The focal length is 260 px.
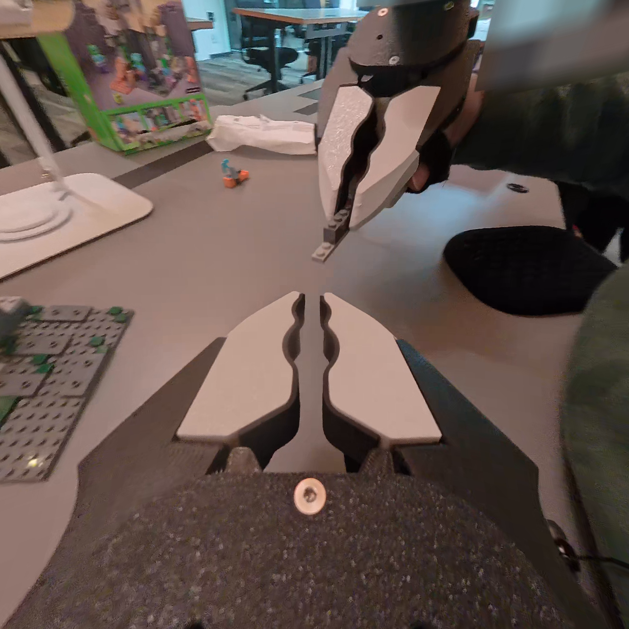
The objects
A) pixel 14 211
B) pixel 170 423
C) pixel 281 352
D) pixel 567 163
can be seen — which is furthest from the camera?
pixel 14 211

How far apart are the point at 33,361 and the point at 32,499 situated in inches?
3.74

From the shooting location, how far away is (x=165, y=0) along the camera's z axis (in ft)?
1.294

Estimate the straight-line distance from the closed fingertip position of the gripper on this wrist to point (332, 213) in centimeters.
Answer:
6.0

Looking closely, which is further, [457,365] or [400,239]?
[400,239]

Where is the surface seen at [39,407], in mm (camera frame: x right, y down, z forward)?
(-183, 62, 176)

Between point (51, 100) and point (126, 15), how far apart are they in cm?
381.2

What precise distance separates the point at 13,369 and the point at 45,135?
5.033ft

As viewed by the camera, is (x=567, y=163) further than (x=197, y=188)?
No

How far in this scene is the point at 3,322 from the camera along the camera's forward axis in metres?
0.203

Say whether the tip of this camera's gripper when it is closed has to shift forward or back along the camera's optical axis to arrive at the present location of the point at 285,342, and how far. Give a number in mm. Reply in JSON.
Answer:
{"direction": "back", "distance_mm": 50}

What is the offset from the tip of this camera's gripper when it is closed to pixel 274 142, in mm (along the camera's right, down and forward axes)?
(-67, -286, 308)

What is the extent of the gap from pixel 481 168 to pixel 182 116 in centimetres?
50.6

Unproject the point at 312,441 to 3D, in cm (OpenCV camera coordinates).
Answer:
(-0.1, 8.4, 17.6)

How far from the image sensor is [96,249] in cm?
28.5

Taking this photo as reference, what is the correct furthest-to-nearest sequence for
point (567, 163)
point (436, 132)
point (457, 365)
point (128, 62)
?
1. point (128, 62)
2. point (567, 163)
3. point (457, 365)
4. point (436, 132)

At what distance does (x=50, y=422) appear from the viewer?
0.170 m

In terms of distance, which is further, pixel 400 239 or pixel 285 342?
pixel 400 239

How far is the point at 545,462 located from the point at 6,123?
12.933ft

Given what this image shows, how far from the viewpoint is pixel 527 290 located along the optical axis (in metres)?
0.256

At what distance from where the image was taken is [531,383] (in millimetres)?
213

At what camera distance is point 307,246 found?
1.019ft

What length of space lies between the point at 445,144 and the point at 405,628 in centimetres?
21.5

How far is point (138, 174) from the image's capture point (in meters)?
0.399

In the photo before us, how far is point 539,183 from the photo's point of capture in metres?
0.463

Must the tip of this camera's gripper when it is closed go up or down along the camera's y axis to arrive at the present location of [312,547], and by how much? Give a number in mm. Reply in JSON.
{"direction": "down", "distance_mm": 47}

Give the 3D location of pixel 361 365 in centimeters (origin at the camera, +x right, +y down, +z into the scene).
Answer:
(1.5, 1.6, 8.4)
